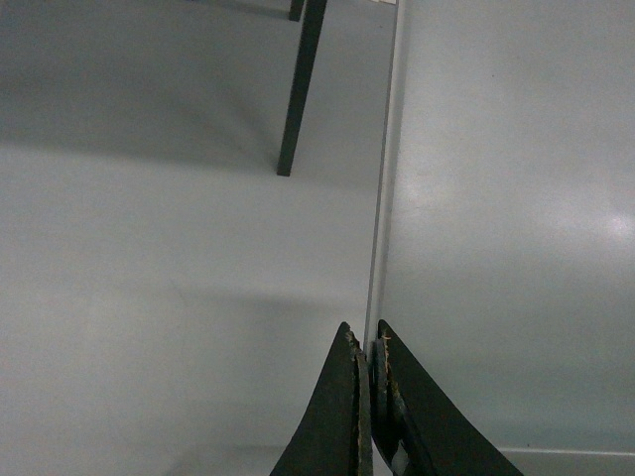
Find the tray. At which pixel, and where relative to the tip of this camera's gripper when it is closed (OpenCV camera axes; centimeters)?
(506, 199), offset (4.5, -3.6, 1.9)

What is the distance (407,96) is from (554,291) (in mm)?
72

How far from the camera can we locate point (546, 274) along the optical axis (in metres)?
0.116

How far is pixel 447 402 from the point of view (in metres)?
0.070

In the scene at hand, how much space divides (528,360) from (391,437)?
0.171 feet

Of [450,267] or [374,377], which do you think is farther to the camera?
[450,267]

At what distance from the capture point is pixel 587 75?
137 millimetres

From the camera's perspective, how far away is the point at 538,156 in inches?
4.92

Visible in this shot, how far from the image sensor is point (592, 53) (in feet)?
0.457

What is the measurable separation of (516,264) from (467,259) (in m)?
0.015

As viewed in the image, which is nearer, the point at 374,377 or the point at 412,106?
the point at 374,377

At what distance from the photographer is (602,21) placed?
14.4cm

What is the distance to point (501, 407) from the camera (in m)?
0.106

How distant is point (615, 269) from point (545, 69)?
0.069 m

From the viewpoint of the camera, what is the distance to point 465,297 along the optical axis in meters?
0.110

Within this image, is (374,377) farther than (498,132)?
No

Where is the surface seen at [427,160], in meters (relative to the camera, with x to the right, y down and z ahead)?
(0.030, -0.025, 0.117)

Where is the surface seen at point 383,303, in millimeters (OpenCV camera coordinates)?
(15, 15, 105)

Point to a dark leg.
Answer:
[298, 88]
